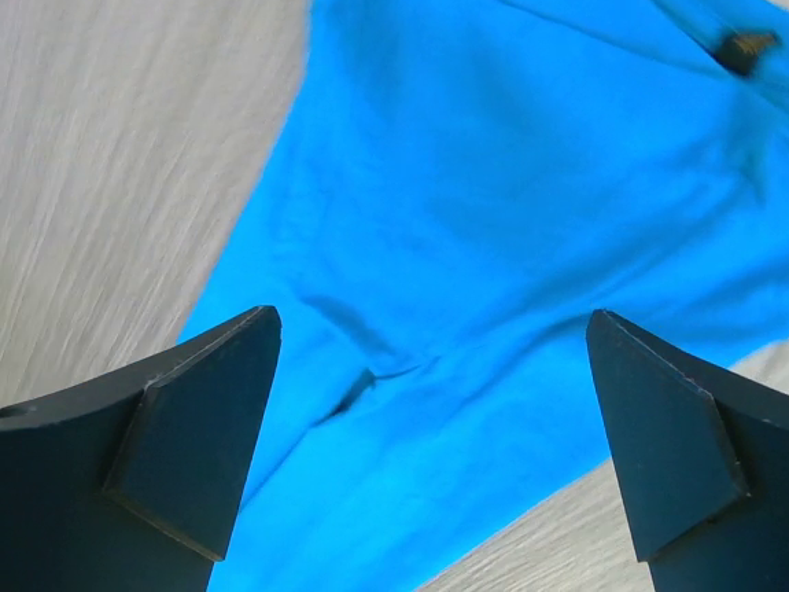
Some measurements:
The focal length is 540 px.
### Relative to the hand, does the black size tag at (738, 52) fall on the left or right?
right

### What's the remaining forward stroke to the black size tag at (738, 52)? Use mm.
100

